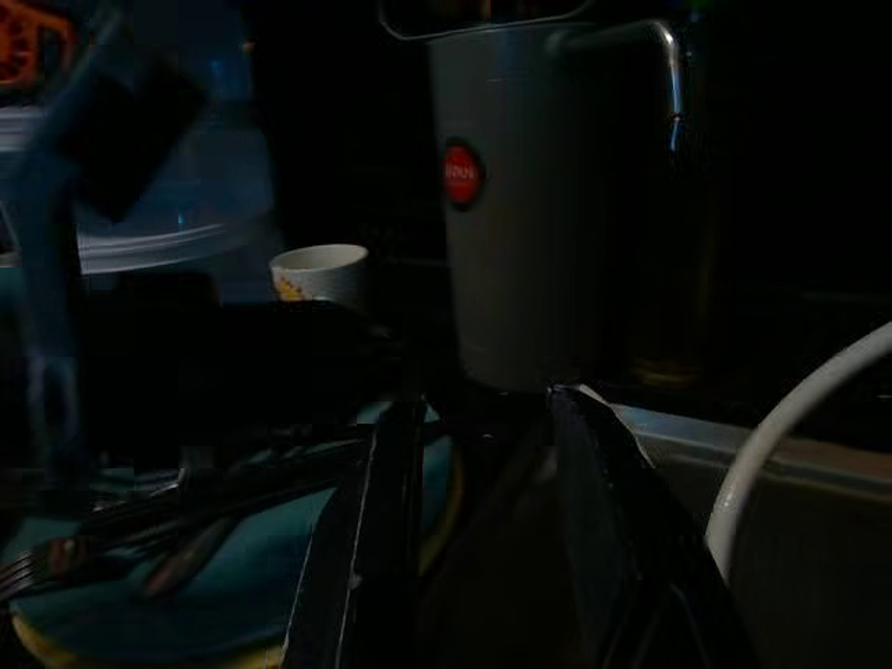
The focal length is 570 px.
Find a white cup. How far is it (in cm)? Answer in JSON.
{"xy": [314, 272], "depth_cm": 47.8}
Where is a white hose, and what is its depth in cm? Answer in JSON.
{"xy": [869, 349], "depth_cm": 25.9}
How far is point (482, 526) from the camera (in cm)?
32.4
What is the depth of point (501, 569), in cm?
31.1
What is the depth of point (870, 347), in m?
0.259
